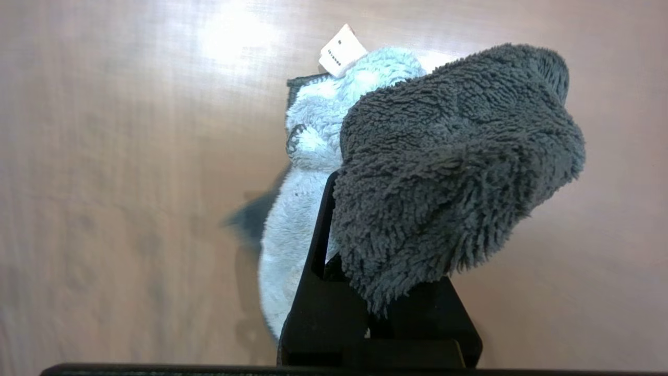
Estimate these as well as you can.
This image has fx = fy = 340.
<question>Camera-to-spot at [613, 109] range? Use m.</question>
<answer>Roughly 0.168 m.</answer>
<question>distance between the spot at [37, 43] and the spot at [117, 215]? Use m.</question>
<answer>Just about 0.111 m.</answer>
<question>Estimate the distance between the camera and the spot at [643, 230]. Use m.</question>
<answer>Roughly 0.176 m.</answer>
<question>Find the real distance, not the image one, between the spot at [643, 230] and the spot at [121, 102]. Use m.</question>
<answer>I'd say 0.301 m.</answer>
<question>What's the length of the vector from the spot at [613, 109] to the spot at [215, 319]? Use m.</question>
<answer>They're about 0.258 m apart.</answer>
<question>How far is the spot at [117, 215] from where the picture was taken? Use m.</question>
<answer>It's 0.210 m away.</answer>
